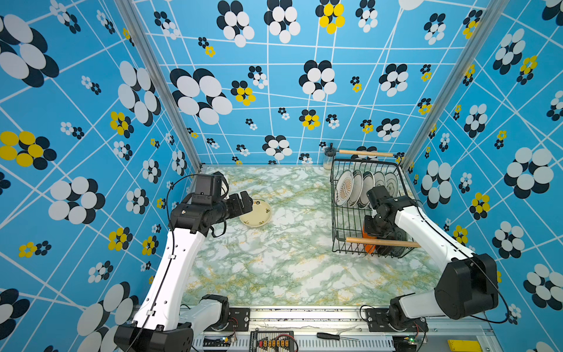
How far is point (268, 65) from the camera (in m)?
0.860
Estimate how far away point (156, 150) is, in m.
0.893
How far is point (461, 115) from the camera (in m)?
0.873
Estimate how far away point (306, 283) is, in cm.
83.2
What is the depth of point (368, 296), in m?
0.800
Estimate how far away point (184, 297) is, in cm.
80.4
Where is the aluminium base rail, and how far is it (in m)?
(375, 326), 0.734 m
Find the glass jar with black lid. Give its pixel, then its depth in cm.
(330, 151), 115.3 cm
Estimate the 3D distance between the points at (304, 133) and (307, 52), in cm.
37.2
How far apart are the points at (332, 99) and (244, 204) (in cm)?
63.8
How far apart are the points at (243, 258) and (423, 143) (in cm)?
103.9
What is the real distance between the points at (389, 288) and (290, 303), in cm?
37.9
